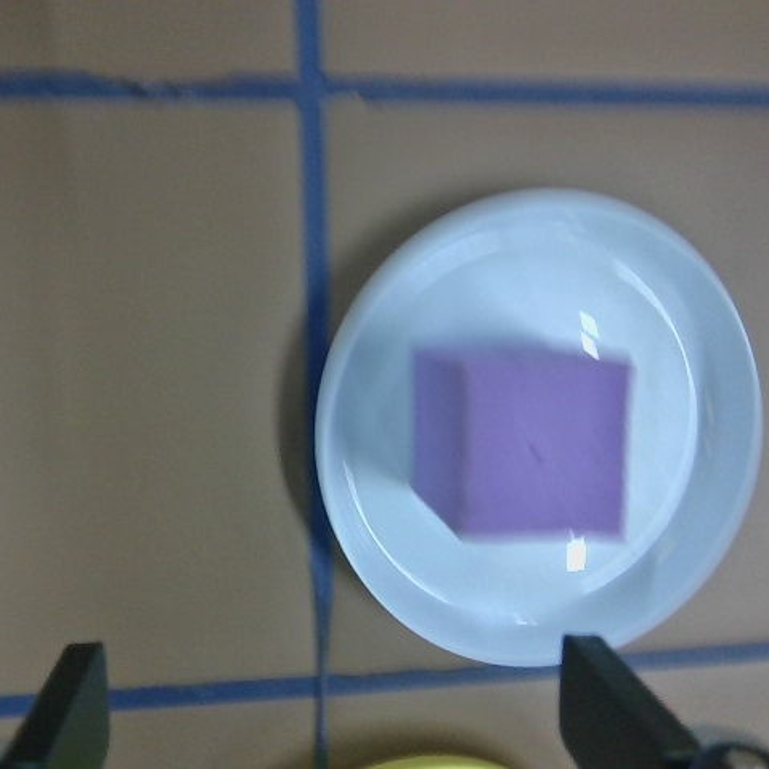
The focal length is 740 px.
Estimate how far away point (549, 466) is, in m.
0.264
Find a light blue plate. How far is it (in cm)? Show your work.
Position in the image: (374, 528)
Opposite edges: (321, 492), (753, 361)
Size in the image = sqrt((753 - 321)^2 + (492 - 361)^2) = 451 px
Actual size ≈ 19.3 cm
Distance = focal length * actual size / size in the image = 740 * 19.3 / 451 = 31.7 cm
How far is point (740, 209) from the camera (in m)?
0.317
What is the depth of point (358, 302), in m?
0.301
